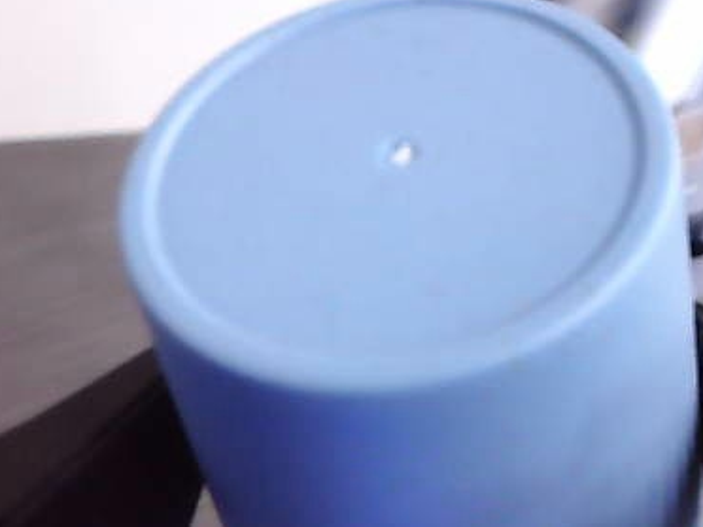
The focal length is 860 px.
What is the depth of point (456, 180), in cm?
8.3
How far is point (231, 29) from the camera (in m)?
0.950
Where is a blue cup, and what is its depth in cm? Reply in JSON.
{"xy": [412, 272], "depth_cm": 7.7}
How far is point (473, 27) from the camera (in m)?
0.097
